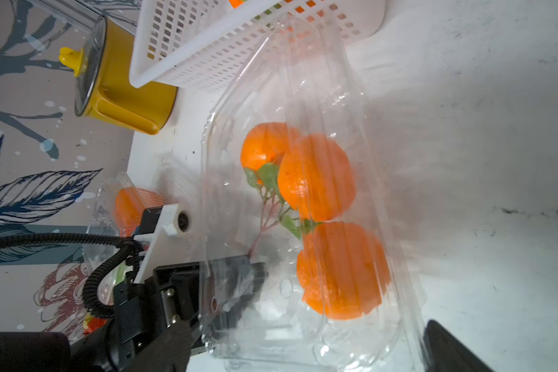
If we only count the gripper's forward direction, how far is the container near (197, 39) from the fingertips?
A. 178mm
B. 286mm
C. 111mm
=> A.
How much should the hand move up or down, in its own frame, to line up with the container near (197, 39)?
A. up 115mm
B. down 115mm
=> A.
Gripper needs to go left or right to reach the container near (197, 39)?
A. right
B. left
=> B.
